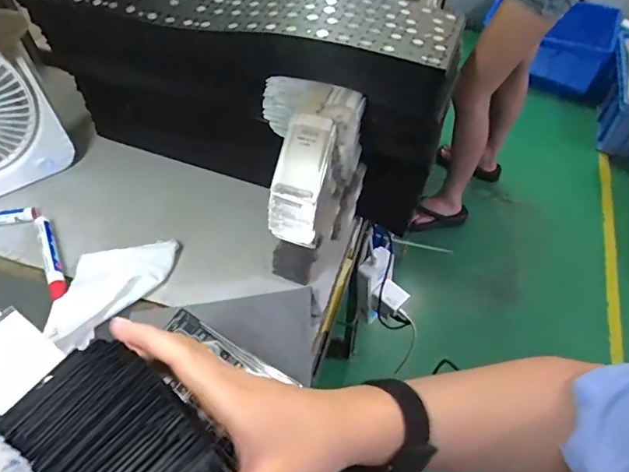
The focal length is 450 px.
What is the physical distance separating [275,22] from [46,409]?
334 millimetres

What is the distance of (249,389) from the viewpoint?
0.876 ft

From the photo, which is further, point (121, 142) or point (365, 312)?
point (365, 312)

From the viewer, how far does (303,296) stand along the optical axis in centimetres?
46.2

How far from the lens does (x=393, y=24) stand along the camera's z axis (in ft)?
1.30

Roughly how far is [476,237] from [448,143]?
0.39 m

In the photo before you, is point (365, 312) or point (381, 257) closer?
point (381, 257)

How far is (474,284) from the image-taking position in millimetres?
1794

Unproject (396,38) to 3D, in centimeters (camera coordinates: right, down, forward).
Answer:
(6.9, -16.5, 37.8)

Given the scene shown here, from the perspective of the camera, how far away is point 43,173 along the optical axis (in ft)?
1.90

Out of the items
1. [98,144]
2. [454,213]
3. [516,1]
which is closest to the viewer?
[98,144]

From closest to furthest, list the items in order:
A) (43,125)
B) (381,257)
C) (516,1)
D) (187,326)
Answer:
1. (187,326)
2. (43,125)
3. (381,257)
4. (516,1)

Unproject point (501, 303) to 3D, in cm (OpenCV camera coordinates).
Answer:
(74.5, 26.8, 179.8)

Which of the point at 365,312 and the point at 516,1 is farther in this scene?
the point at 516,1

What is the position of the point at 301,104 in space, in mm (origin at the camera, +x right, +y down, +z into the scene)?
(-11, -117, 403)

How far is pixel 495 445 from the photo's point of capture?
1.093ft

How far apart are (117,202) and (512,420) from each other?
0.49 m

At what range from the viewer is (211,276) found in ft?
1.64

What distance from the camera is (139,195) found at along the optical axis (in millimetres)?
570

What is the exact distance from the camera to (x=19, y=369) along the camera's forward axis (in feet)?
1.12

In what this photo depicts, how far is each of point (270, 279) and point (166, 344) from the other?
0.24 meters

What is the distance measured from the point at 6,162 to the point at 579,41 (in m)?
2.53

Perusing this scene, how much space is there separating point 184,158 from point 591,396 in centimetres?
50.8
